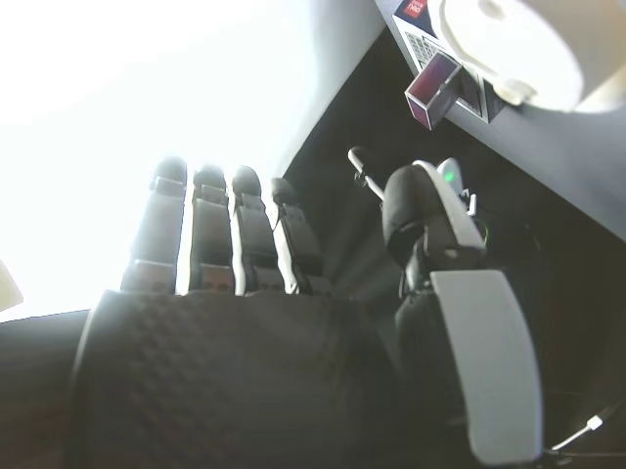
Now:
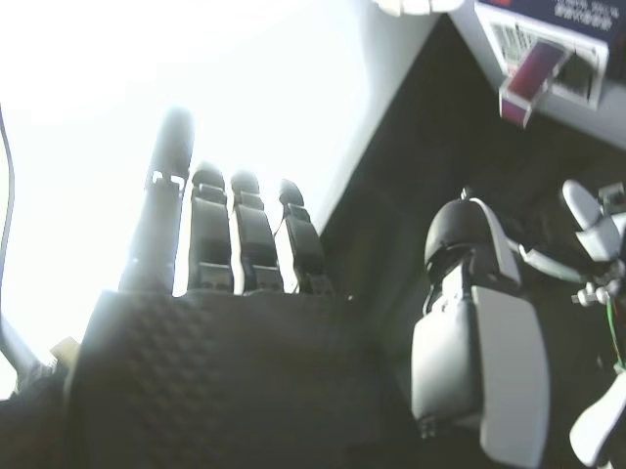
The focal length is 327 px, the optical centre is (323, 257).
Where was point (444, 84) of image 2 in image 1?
[383, 89]
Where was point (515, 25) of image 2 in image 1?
[422, 36]
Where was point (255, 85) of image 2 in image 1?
[202, 50]
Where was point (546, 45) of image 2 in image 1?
[444, 58]
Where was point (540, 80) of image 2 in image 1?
[436, 87]
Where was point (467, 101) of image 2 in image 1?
[400, 107]
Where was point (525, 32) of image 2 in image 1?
[429, 44]
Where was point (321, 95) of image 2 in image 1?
[267, 74]
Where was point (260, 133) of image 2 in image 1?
[203, 98]
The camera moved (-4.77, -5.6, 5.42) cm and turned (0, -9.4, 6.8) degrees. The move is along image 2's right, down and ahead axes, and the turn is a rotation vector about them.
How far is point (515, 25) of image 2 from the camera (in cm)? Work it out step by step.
Same point in image 1: (422, 36)
Lens distortion: too large to triangulate
Depth ~ 34.7 cm
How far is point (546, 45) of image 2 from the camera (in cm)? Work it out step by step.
Same point in image 1: (444, 58)
Lens distortion: too large to triangulate
Depth ~ 34.8 cm
